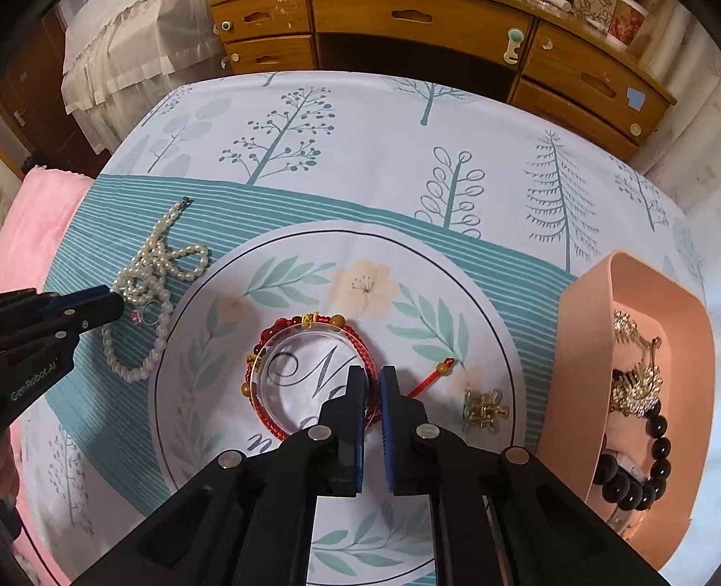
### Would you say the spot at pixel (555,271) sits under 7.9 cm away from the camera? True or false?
false

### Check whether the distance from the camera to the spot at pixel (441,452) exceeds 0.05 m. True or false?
true

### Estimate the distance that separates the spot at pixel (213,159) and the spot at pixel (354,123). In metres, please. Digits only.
0.113

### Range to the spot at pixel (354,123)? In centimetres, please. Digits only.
19.0

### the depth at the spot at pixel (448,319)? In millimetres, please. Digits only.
136

